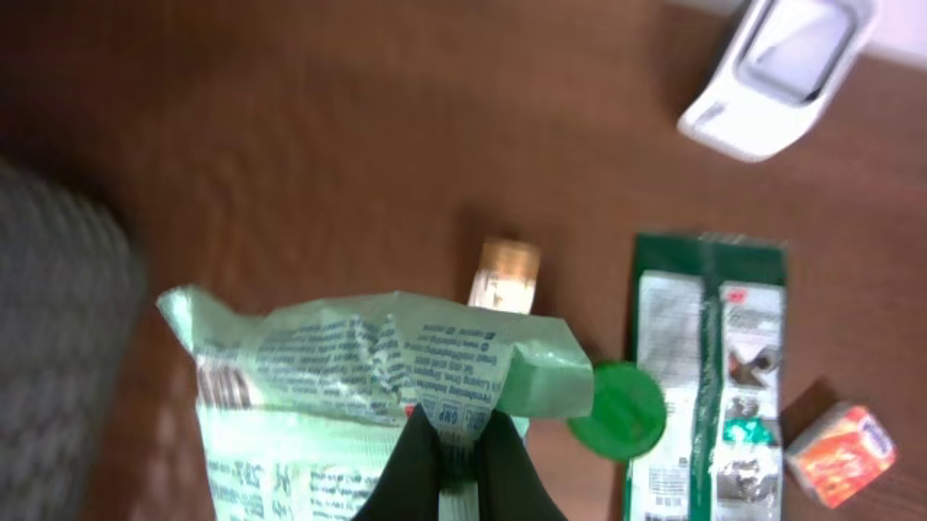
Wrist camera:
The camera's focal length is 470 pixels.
[INFO] lens-to-small orange plastic packet near (842, 453) distance: 38.1 cm
[INFO] the small orange plastic packet near (842, 453) longest dimension: 8.1 cm
